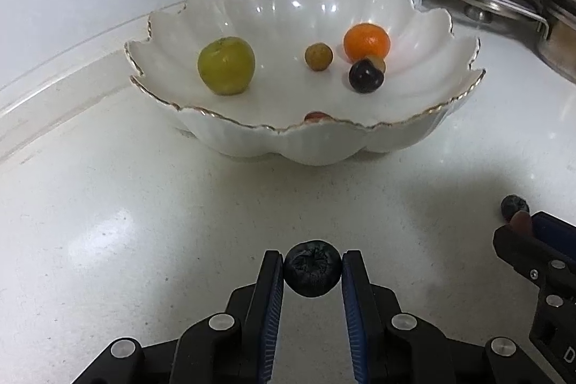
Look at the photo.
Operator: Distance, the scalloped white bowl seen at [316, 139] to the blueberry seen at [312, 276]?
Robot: 7.4 cm
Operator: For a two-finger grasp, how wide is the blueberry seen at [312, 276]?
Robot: 2.1 cm
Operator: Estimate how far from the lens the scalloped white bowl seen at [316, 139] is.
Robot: 16.1 cm
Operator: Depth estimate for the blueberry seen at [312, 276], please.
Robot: 10.9 cm
